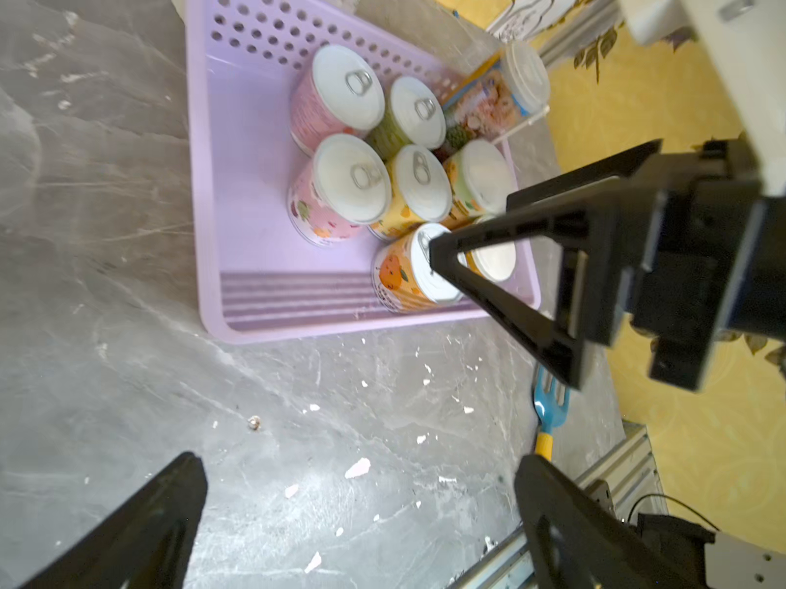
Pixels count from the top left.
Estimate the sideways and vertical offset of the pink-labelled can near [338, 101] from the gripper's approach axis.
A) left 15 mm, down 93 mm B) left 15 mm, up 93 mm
B
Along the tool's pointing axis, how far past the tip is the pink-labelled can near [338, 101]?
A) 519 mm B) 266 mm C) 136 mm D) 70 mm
B
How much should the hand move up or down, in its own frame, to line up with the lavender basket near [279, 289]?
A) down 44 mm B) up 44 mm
A
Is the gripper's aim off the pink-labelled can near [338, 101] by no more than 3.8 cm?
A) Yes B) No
B
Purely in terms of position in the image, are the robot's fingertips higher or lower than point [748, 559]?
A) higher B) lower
A
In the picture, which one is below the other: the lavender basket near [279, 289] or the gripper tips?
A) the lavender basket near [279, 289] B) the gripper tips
B
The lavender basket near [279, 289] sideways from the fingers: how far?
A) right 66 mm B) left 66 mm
B
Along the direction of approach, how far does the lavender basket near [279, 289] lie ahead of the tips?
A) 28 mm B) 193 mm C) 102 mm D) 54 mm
B
